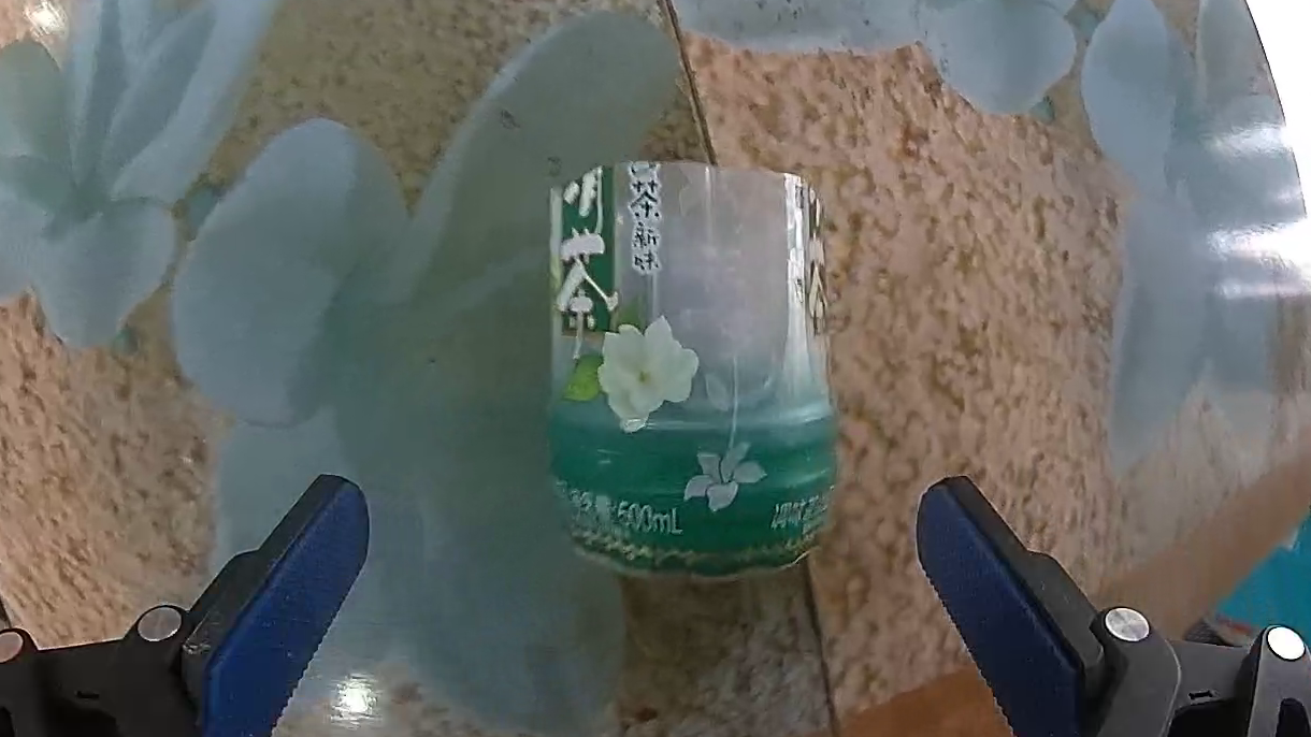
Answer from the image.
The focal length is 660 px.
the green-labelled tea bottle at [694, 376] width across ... 5.2 centimetres
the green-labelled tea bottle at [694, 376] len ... 7.6 centimetres
